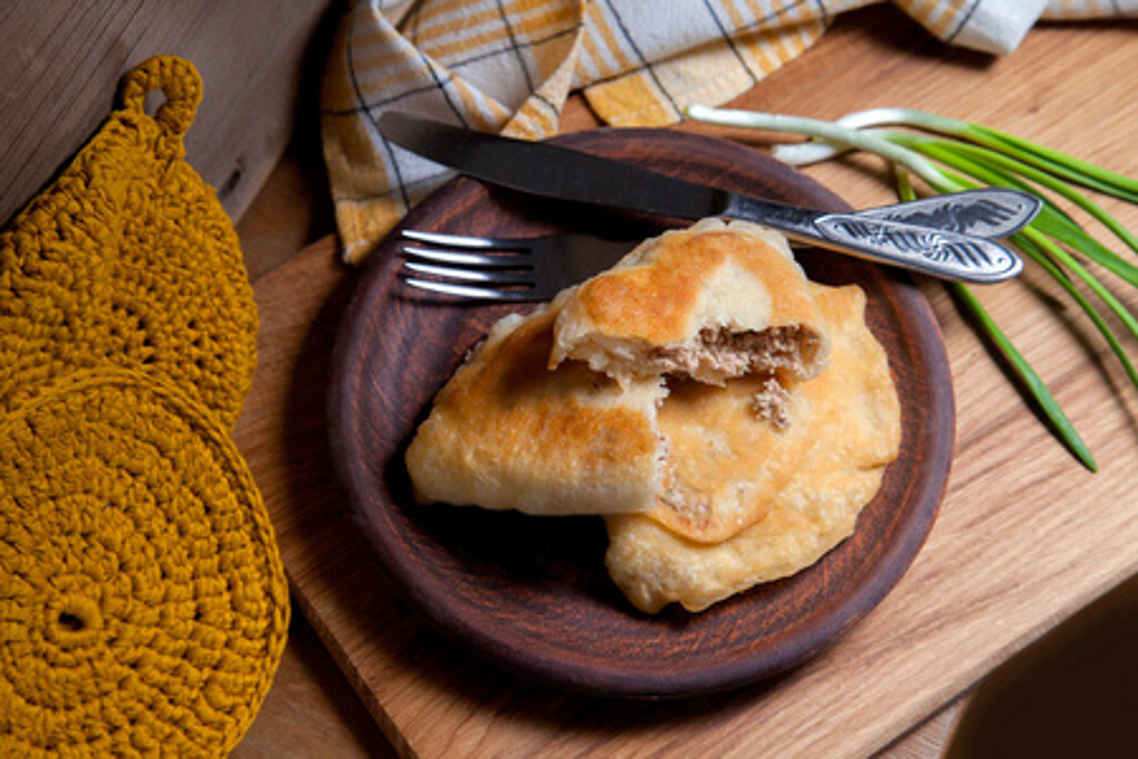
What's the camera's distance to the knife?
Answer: About 0.616 m.
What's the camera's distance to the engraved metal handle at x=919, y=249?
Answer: About 0.607 m.
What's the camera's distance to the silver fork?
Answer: About 0.614 m.
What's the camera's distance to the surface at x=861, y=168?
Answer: About 0.668 m.
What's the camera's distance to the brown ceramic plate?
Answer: About 0.579 m.
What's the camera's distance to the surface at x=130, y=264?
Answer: About 0.551 m.
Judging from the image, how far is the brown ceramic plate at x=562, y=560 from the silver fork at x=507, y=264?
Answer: About 0.108 m.
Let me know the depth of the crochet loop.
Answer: About 0.554 m.
